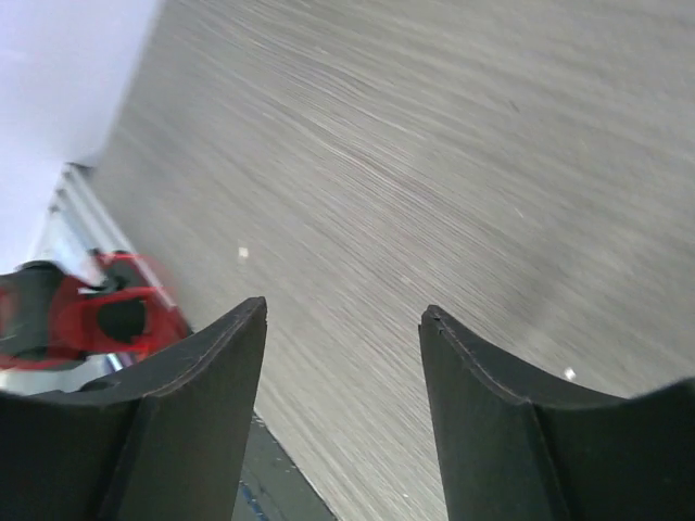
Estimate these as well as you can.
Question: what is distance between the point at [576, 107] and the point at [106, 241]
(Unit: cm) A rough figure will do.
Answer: 52

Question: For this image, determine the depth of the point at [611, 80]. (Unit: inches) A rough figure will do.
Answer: 9

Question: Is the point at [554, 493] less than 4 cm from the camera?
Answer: Nope.

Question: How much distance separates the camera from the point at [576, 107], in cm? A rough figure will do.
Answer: 24

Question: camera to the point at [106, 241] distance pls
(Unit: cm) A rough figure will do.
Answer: 53

